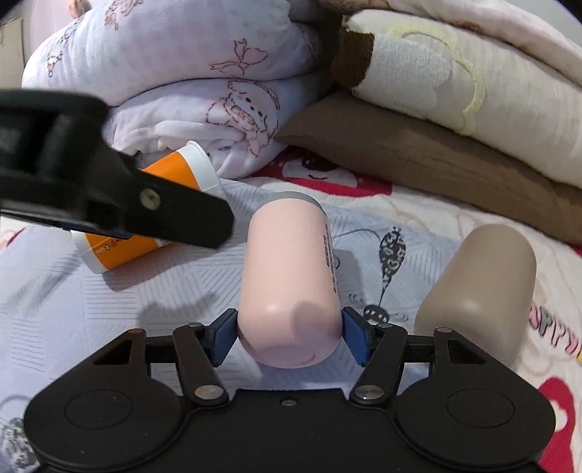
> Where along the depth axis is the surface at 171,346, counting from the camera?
8.4 cm.
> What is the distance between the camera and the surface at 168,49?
23.2 cm.
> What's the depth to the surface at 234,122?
28.2 cm.
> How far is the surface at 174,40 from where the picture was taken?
22.1 cm.
